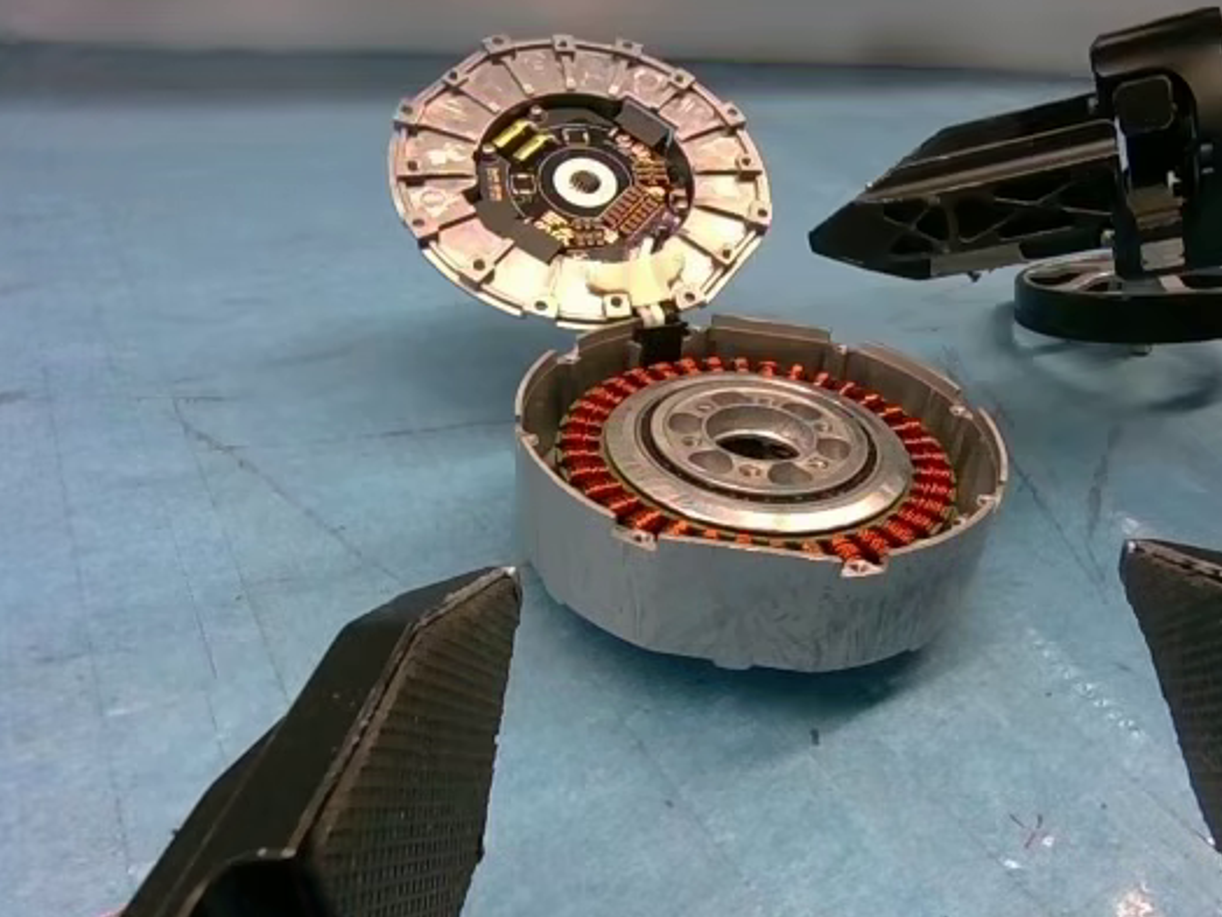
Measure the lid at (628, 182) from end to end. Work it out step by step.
Actual span: about 8.9 cm
Opposite edges: (390, 182), (766, 182)
Span in pixels = 766 - 390 = 376 px
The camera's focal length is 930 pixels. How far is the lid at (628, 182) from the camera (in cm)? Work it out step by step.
Distance = focal length * actual span / span in pixels = 930 * 8.9 / 376 = 22.0 cm
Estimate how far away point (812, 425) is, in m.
0.191
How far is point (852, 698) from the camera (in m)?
0.167
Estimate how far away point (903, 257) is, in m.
0.236
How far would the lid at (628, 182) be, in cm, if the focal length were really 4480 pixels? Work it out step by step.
Distance = focal length * actual span / span in pixels = 4480 * 8.9 / 376 = 106.0 cm
